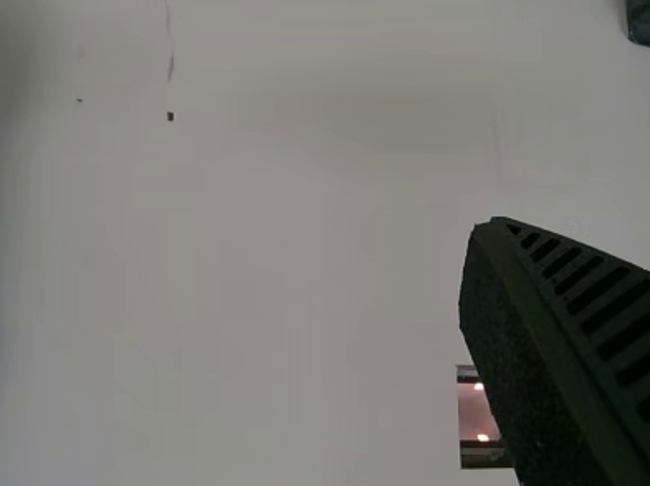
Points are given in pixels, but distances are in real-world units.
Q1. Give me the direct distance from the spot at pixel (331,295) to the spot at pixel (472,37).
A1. approx 8.9 inches

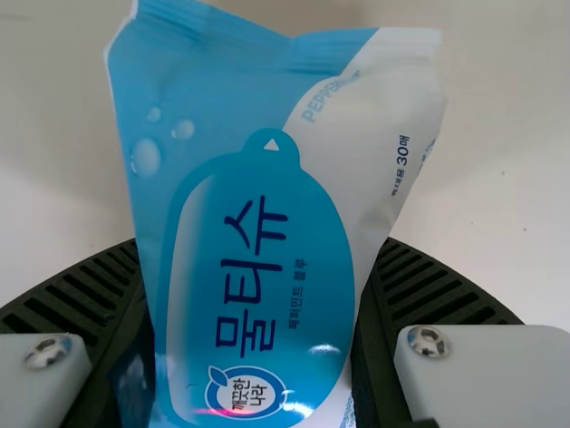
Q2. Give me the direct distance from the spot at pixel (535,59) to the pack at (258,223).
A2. approx 5.2 inches

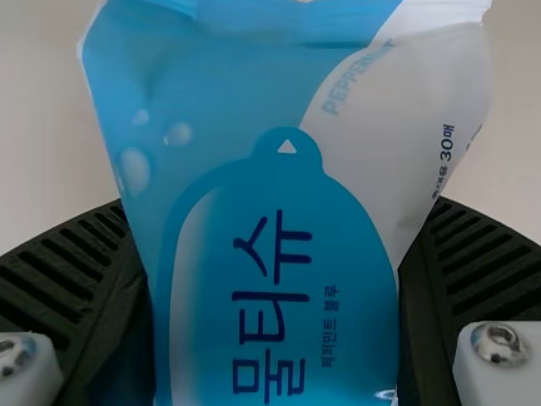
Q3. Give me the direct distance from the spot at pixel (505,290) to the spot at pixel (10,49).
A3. approx 8.3 inches

